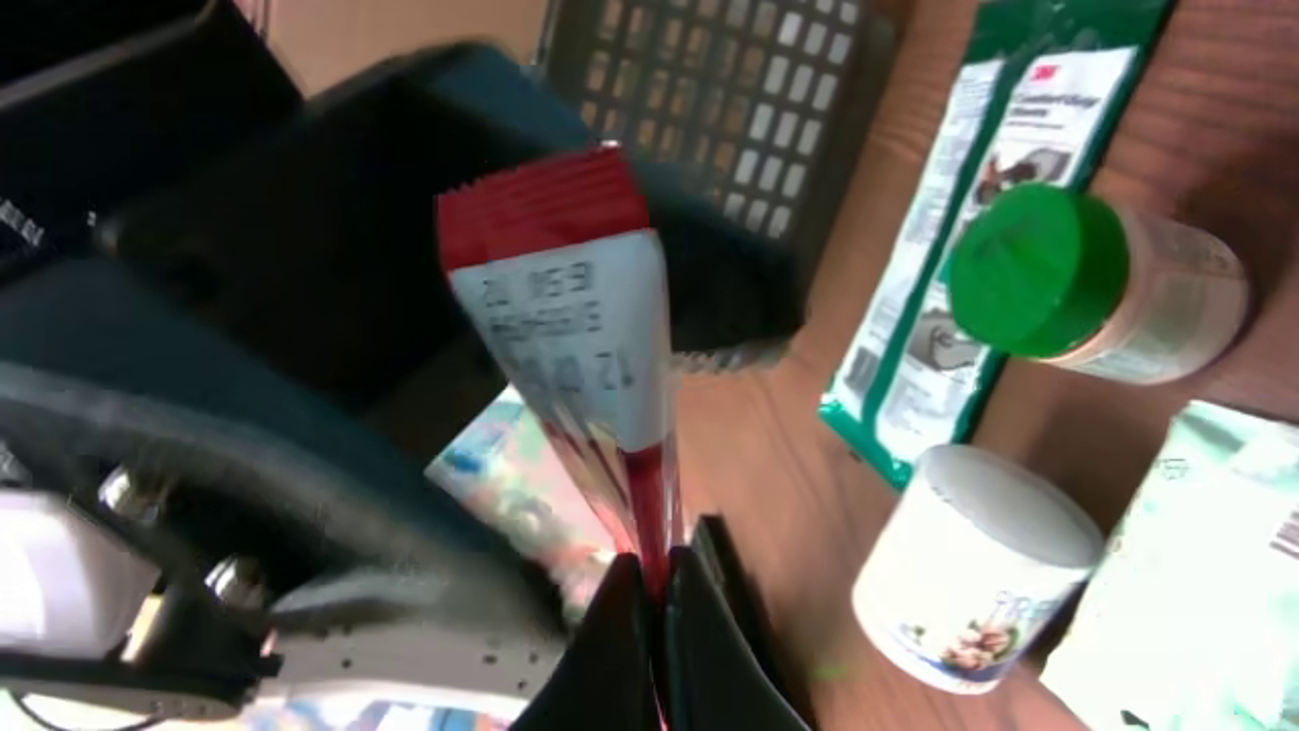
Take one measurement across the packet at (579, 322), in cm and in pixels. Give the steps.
Physical size ≈ 5.2 cm
Endpoints: (517, 171), (670, 545)
Size in the image = √((670 - 517)² + (545 - 171)²) = 404 px
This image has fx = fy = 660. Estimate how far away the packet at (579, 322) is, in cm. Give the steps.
Distance = focal length · physical size / size in the image = 660 · 5.2 / 404 = 8.5 cm
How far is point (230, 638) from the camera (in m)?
0.374
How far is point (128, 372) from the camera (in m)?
0.079
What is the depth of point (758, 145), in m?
0.528
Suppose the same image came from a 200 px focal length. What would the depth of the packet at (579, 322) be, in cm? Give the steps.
Distance = focal length · physical size / size in the image = 200 · 5.2 / 404 = 2.6 cm
